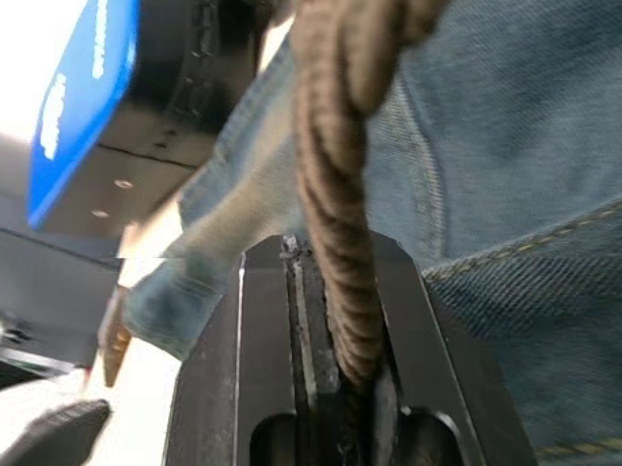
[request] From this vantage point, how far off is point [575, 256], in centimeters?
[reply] 9.9 centimeters.
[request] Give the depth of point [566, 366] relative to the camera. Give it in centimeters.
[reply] 9.9 centimeters.
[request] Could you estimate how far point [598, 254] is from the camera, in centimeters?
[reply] 9.6 centimeters.
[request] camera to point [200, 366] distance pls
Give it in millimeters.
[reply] 65 millimeters.
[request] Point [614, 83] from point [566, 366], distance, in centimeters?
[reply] 5.9 centimeters.
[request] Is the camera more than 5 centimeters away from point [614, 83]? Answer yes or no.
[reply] Yes.
